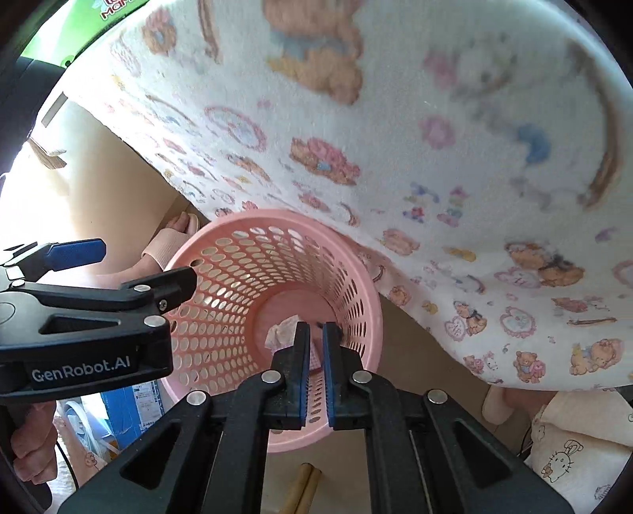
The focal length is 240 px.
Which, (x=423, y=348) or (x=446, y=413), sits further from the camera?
(x=423, y=348)

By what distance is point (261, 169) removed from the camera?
5.39 inches

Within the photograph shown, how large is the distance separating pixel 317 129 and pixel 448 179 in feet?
0.145

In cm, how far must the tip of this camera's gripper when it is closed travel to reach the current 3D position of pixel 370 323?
8.4

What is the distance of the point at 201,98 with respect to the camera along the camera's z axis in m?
0.076

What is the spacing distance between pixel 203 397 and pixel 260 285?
337 millimetres

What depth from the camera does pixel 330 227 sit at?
0.724 feet

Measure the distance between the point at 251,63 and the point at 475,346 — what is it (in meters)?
0.241

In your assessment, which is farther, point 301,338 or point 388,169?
point 301,338

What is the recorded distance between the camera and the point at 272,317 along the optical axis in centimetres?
42.5

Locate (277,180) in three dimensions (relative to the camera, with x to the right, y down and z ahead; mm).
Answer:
(-24, -53, 144)

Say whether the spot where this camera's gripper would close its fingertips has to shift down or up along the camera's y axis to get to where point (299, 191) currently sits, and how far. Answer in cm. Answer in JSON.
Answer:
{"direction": "up", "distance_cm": 8.2}

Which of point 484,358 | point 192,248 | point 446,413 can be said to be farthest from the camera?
point 192,248

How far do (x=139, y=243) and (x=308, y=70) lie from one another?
53.4 centimetres

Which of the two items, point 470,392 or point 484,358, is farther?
point 470,392

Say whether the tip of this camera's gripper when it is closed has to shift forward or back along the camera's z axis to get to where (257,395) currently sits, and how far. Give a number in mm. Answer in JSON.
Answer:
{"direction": "back", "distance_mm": 63}

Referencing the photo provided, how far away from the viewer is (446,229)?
90 mm

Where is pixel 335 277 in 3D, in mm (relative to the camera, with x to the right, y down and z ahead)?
(23, 13, 289)

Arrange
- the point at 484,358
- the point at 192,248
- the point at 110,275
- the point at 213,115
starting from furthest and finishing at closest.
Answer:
the point at 110,275, the point at 192,248, the point at 484,358, the point at 213,115

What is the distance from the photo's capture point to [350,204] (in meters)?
0.123

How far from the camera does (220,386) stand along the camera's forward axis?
0.892ft

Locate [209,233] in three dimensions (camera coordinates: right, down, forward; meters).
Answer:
(-0.116, -0.035, 0.244)

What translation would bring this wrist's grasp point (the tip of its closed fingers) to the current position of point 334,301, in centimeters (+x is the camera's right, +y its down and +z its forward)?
(2.9, 1.9, 25.6)

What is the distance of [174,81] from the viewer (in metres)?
0.066

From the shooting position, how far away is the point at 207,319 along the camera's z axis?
31.5 centimetres

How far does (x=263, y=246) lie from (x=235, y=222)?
0.062m

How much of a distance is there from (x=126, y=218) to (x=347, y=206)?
455mm
